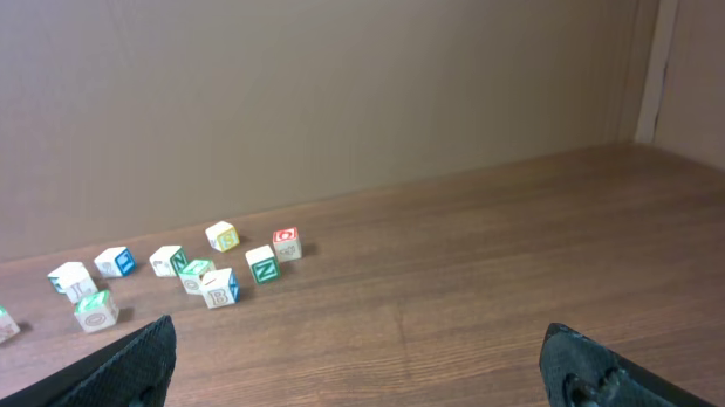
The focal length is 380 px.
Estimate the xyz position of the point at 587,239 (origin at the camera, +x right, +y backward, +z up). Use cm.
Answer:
(25.0, -42.3, -4.0)

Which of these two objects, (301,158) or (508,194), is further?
(301,158)

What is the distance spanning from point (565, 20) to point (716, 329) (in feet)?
1.49

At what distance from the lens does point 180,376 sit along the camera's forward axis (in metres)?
0.34

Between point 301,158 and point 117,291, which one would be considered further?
point 301,158

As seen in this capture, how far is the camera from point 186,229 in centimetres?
61.2

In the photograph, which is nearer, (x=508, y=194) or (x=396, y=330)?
(x=396, y=330)

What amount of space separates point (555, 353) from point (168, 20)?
583 millimetres

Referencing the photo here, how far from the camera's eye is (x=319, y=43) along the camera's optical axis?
53.5 centimetres

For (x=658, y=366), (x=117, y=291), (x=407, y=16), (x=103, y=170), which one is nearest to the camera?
(x=658, y=366)

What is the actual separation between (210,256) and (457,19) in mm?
484

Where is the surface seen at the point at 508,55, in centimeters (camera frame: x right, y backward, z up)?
(22.1, -57.3, 22.4)

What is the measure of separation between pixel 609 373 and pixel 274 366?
0.31 meters

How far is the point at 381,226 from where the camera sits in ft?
1.72

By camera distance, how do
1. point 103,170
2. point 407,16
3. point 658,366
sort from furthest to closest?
point 103,170
point 407,16
point 658,366

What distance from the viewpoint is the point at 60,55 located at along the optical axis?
501mm

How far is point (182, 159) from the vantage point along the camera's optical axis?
22.89 inches

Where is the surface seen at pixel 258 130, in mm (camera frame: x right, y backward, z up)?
(-159, -576, 111)

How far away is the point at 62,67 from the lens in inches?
19.98

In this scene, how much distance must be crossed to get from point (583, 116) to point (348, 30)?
0.41 m

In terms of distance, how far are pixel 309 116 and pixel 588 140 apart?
0.47 meters

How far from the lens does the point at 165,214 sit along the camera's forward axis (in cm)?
61.5

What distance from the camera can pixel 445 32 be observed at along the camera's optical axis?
0.55 metres
